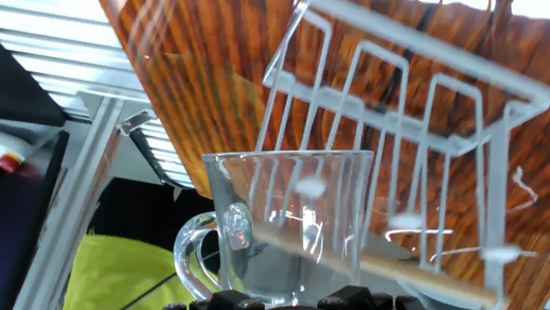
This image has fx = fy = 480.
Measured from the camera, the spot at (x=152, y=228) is 55in away.
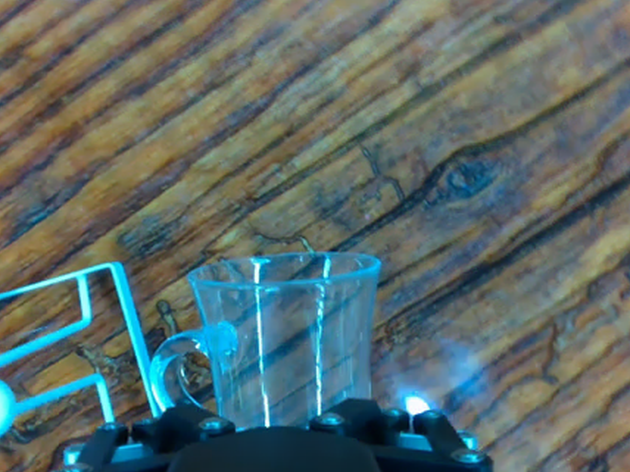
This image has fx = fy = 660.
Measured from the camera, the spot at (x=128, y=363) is 14in away.
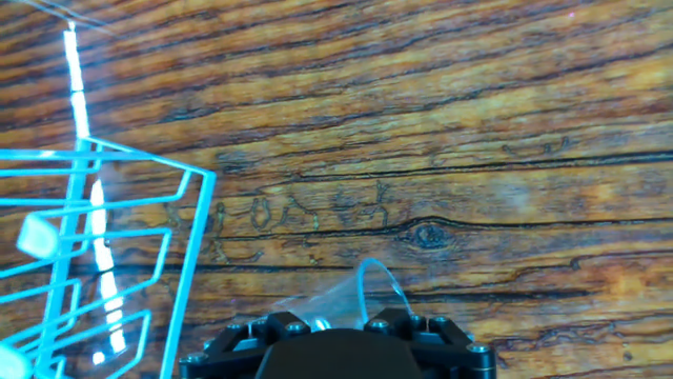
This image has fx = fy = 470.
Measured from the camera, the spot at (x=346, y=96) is 15in away.
